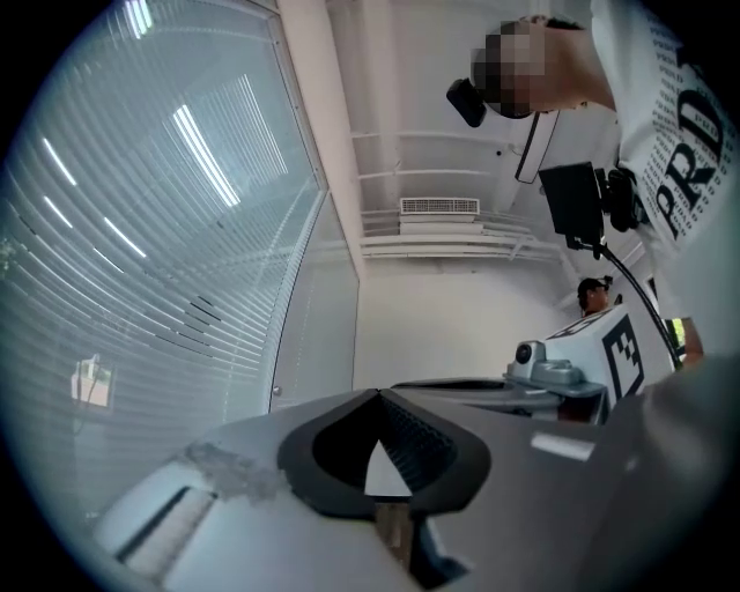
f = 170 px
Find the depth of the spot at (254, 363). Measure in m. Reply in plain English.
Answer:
Along the camera's viewing axis, the spot at (254, 363) is 0.533 m out.
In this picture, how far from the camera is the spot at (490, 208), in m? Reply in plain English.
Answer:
Measured from the camera, the spot at (490, 208) is 2.315 m away.
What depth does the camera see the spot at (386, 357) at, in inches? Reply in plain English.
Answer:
The distance between the lens and the spot at (386, 357) is 81.2 in.
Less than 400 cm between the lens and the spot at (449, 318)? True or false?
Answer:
True
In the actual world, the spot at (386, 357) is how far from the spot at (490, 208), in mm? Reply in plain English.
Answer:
The segment joining the spot at (386, 357) and the spot at (490, 208) has a length of 2780 mm.
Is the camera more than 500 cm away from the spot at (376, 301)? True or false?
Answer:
False
